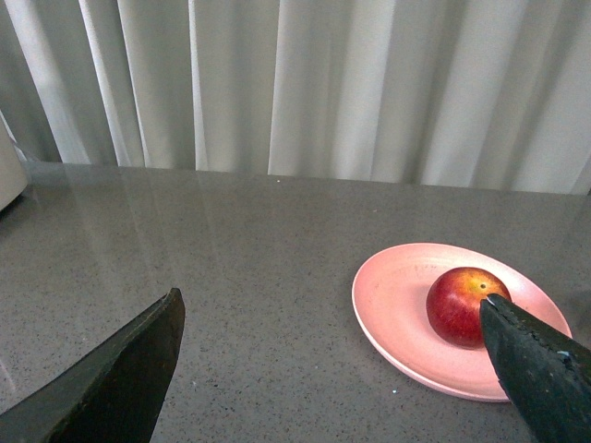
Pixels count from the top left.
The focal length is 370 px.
<question>Is the apple in the direction the gripper goes when it moves right in the camera image?</question>
<answer>yes</answer>
<question>If the gripper closed right now aiming at the apple, on which side of the gripper, from the camera's view, would the apple be left behind, left or right?</question>
<answer>right</answer>
<question>Could the gripper sweep through the whole left half of the photo and hit the part of the plate at pixel [392, 281]?</question>
<answer>no</answer>
